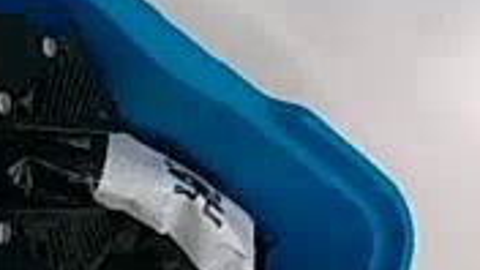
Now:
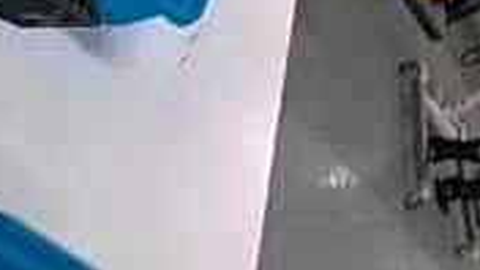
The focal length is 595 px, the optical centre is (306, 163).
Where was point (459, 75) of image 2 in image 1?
out of view
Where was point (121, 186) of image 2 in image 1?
[382, 87]
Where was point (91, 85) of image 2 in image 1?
out of view
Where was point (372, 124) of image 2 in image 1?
out of view
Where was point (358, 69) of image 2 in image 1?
out of view
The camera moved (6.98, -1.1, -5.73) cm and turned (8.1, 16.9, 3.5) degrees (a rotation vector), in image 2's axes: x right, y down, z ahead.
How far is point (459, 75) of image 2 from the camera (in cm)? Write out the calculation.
Same point in image 1: out of view, so can't triangulate
Estimated depth ≈ 476.2 cm
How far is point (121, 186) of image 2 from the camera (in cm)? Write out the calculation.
Same point in image 1: (382, 87)
Lens distortion: small
Without the rotation = (382, 87) rotated by (-8.1, -16.9, -3.5) degrees = (203, 173)
Parallax in x = 203 - 121 = 82 px
Pixels from centre = 203 - 306 = -103 px
Depth = (focal length * move right - pixels from centre * move ahead) / parallax = (595 * 6.98 - (-103) * (-5.73)) / 82 = (4153.1 - 590.19) / 82 = 3562.91 / 82 = 43.5 cm
